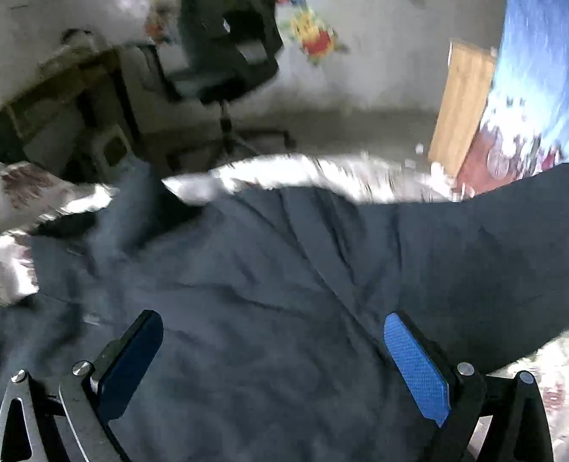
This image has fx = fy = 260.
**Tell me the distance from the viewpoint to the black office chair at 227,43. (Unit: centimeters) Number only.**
63.9

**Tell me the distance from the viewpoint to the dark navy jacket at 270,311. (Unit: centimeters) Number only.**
16.6

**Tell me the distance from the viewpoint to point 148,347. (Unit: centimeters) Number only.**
8.5

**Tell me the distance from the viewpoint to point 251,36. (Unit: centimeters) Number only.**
67.8

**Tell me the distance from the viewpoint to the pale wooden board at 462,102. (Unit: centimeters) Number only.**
90.0

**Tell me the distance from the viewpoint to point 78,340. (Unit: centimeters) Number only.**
15.4

